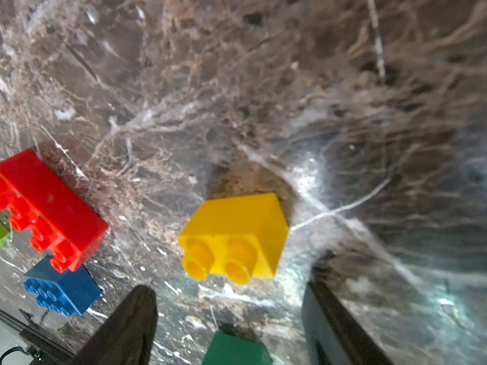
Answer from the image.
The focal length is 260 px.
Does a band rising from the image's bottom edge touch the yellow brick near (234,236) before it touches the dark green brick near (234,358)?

No.

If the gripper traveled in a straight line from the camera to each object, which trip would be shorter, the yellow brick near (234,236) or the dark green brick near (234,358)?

The yellow brick.

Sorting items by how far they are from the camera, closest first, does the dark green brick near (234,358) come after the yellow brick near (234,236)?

Yes.

